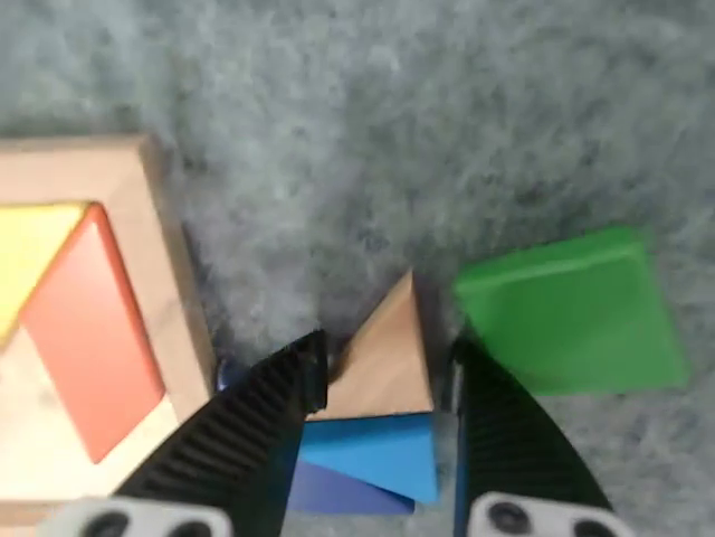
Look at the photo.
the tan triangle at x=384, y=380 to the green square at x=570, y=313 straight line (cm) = 4.4
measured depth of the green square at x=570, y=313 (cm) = 10.3
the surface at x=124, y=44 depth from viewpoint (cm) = 8.6
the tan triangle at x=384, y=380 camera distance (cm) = 12.0
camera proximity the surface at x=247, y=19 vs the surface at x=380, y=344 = surface at x=247, y=19
